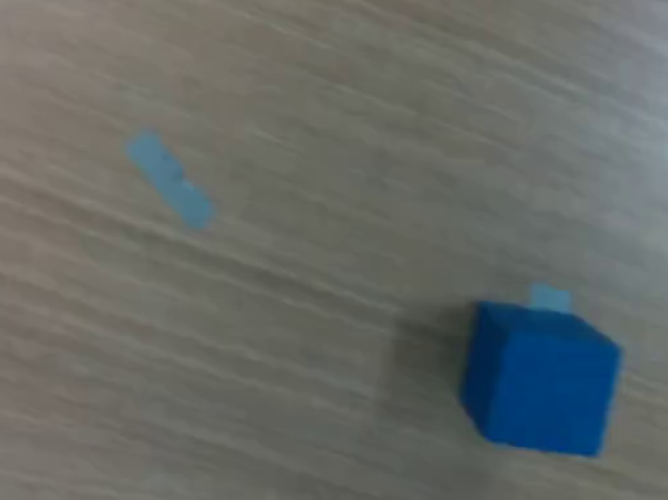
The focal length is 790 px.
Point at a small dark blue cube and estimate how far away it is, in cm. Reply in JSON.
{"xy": [541, 374], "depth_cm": 16.6}
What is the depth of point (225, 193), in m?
0.179
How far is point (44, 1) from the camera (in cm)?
16.7
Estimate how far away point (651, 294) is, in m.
0.192
